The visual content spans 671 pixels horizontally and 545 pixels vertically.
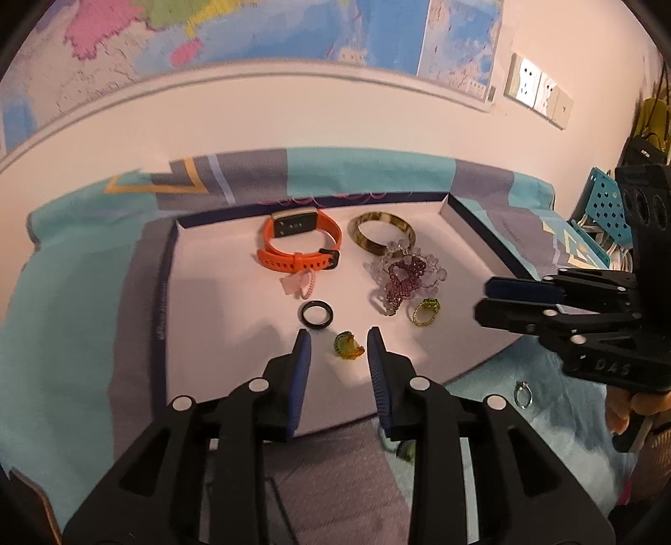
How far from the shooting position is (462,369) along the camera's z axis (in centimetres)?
15.5

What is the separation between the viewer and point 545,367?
15.8cm

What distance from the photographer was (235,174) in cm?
26.7

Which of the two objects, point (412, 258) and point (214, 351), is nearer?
point (214, 351)

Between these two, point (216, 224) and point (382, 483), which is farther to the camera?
point (216, 224)

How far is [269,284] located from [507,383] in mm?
197

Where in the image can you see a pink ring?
(302, 287)

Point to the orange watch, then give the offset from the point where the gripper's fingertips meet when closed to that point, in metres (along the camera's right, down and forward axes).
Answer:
(300,243), offset (-0.032, -0.058, 0.093)

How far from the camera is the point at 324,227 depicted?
0.231 metres

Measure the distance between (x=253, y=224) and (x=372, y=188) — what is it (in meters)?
0.175

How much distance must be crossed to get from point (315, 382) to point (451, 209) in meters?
0.246

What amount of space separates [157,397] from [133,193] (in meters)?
0.261

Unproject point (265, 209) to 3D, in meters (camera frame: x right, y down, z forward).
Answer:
(-0.064, -0.054, 0.218)

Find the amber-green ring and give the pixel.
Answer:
[347,345]

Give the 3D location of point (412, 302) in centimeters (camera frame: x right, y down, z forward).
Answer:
(5.8, 2.5, 19.4)

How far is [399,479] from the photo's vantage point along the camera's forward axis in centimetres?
10.5

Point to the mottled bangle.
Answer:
(384, 237)

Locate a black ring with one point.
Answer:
[318,313]

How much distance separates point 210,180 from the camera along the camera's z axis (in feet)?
0.856

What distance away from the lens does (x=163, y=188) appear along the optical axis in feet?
0.804

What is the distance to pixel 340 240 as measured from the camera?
210 mm

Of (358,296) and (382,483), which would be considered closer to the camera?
(382,483)
